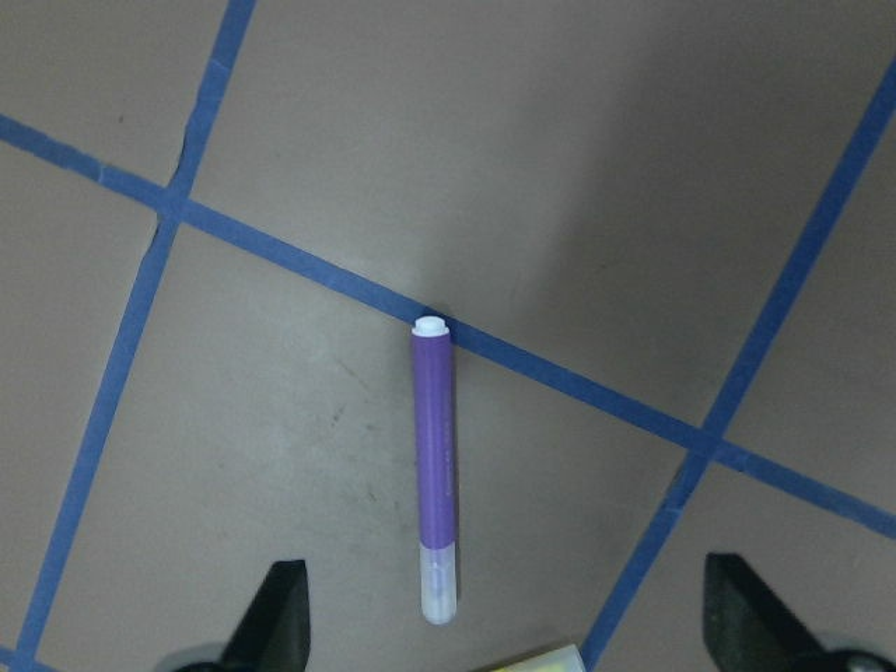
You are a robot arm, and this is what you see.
What's the pen located at (430,342)'s width? Measure in centimetres. Answer in a sentence.
From the image, the width of the pen located at (430,342) is estimated at 1.5 centimeters.

Along its longest axis, how long is the pen located at (430,342)? Measure in centimetres. Answer in a sentence.
In the real world, the longest dimension of the pen located at (430,342) is about 13.6 centimeters.

How far off is the pen located at (430,342) from whoever took this picture? Measure in centimetres. Answer in a sentence.
From where the picture was taken, the pen located at (430,342) is about 26.0 centimeters away.

